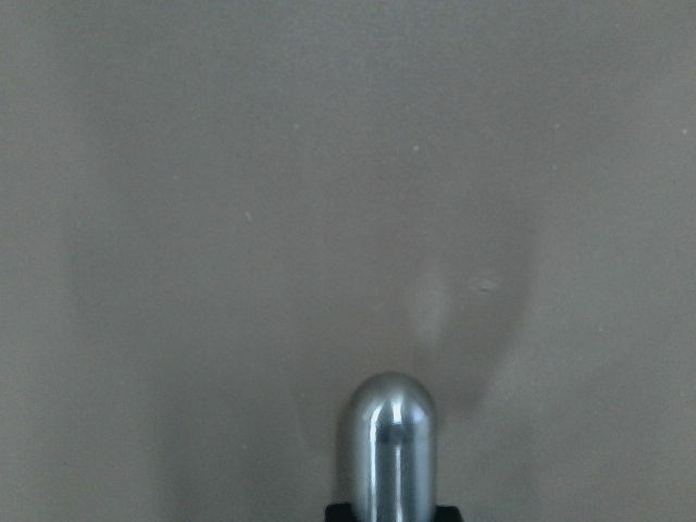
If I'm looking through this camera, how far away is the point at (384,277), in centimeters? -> 15.2cm, roughly.
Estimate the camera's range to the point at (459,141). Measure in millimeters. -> Its depth is about 142mm.
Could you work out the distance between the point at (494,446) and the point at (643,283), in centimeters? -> I get 7.0cm.
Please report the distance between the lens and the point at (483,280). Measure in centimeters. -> I'd estimate 15.2cm.
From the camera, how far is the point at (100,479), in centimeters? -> The point at (100,479) sits about 16.9cm away.
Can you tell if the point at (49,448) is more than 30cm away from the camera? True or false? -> False.
